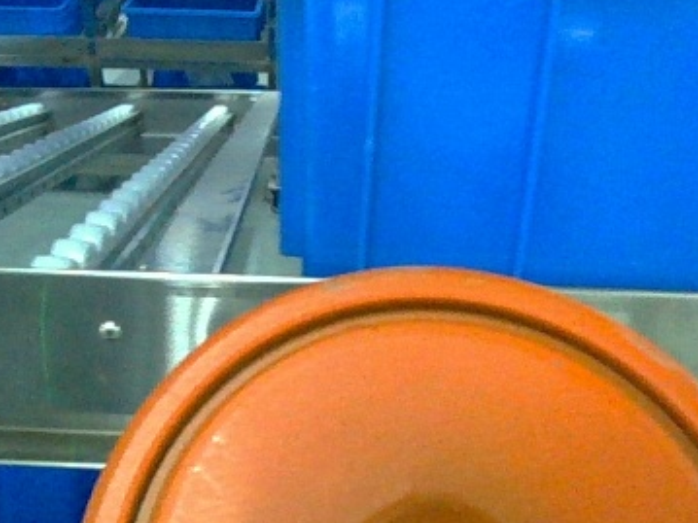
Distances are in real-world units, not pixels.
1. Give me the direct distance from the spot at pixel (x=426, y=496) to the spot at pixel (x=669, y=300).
27.9 cm
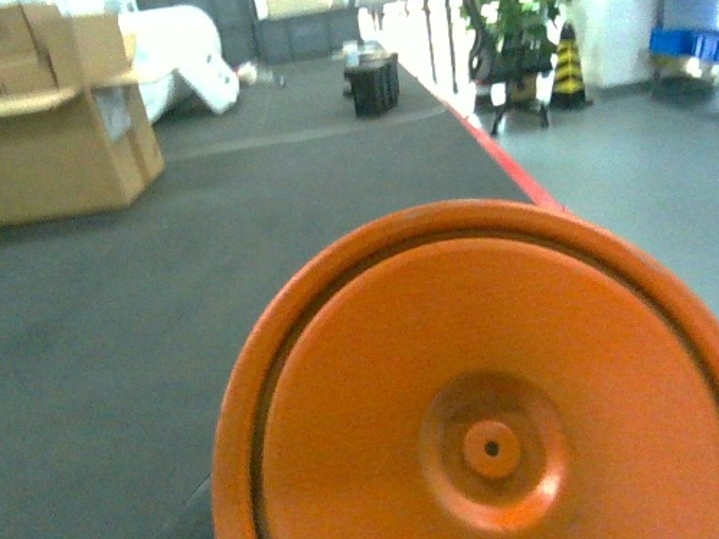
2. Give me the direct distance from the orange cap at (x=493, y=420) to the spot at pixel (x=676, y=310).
2.7 cm
